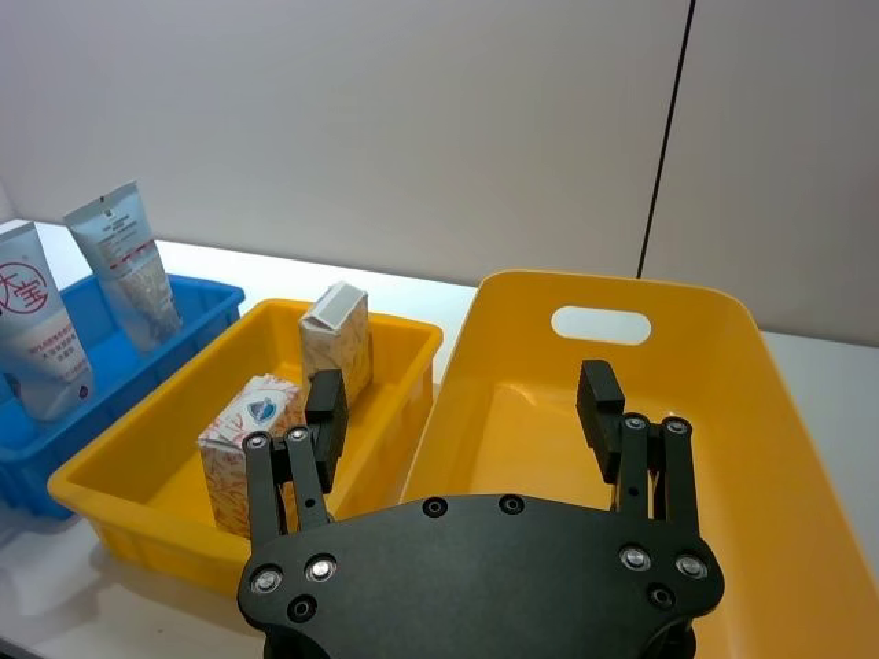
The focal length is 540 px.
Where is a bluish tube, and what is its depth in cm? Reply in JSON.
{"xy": [129, 268], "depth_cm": 46.5}
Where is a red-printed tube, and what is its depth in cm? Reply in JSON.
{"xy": [41, 337], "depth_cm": 39.6}
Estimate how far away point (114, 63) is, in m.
0.679
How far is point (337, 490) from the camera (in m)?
0.319
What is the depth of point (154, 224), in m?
0.806
